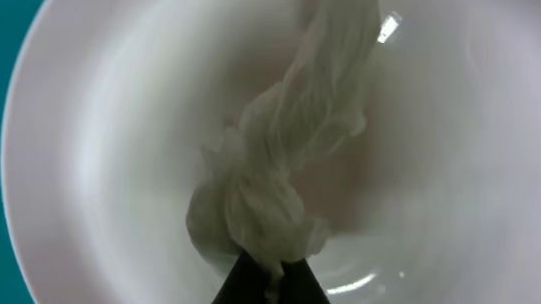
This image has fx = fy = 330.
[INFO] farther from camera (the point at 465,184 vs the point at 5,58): The point at 5,58.
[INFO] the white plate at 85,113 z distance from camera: 9.6 cm.
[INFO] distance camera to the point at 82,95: 9.4 cm.
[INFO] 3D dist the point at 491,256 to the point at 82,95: 12.4 cm.
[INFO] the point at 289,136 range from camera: 8.8 cm.
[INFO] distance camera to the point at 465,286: 9.2 cm.
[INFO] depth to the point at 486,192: 8.5 cm.
